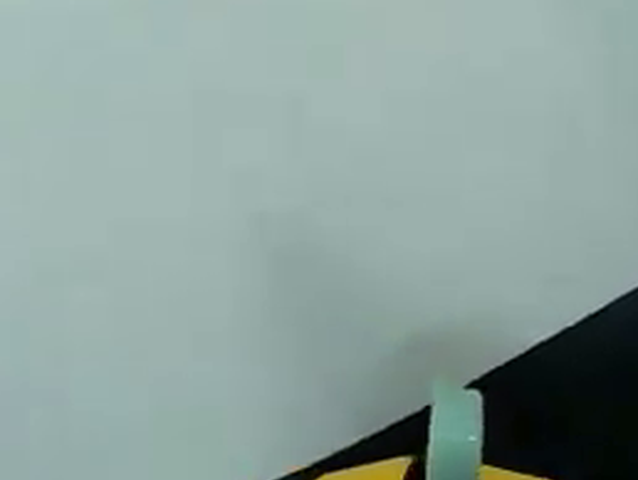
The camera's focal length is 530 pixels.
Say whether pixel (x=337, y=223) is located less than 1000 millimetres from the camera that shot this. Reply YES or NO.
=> YES
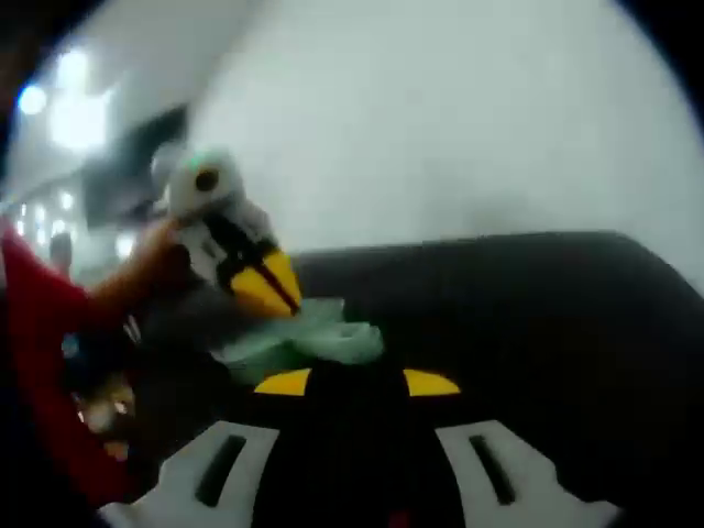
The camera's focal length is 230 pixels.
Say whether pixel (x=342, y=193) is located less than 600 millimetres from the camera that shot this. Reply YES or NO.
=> NO
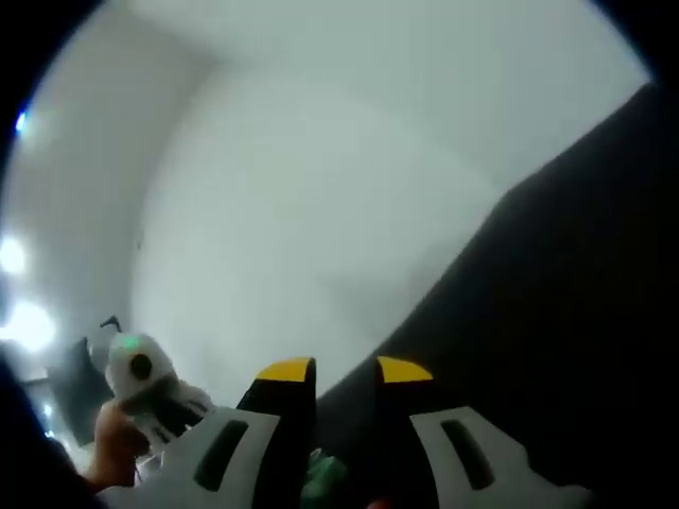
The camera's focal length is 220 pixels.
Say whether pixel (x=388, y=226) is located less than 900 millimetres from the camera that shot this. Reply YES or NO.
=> YES
